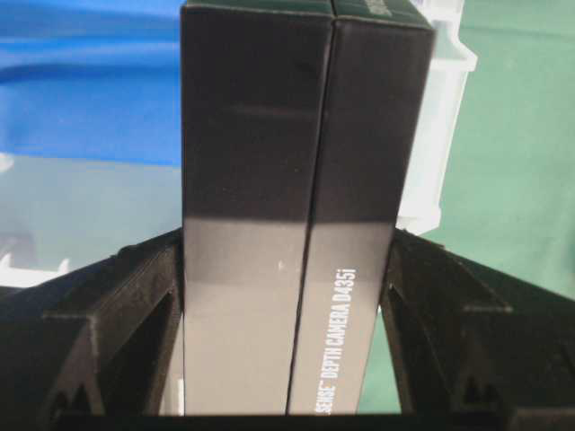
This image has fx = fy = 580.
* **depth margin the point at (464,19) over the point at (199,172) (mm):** 272
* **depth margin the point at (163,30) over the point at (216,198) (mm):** 239
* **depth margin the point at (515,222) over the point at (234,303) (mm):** 316
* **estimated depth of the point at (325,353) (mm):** 155
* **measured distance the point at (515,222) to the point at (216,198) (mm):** 386
